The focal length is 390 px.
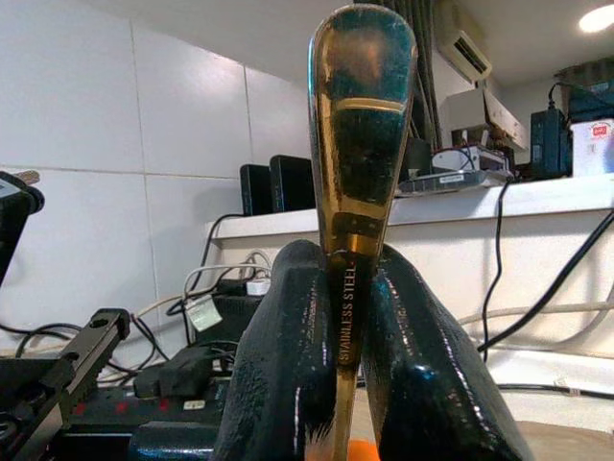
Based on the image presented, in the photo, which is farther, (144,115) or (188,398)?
(144,115)

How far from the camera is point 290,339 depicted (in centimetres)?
6.1

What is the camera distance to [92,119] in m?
0.656

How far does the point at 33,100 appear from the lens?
59.3cm

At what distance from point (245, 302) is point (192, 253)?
22.8cm

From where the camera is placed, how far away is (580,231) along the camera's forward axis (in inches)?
16.73

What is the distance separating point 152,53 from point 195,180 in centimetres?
26.0

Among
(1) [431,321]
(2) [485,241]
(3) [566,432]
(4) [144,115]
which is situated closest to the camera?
(1) [431,321]

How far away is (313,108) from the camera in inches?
2.91

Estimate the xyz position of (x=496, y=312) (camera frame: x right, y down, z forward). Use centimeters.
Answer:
(22.8, 10.3, 45.4)

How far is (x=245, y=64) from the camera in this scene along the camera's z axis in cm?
93.0

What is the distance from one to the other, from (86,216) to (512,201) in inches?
24.81

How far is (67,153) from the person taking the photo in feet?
2.035

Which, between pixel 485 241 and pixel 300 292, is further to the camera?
pixel 485 241

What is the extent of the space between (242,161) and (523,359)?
67.8cm

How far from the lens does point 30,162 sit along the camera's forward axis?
579 mm

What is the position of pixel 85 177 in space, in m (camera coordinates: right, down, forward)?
(-0.365, -0.082, 0.638)

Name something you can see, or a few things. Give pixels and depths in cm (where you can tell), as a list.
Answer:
- gold spoon (357,144): 7.2 cm
- ceiling light (595,18)
- white tiled wall (144,192): 71.6 cm
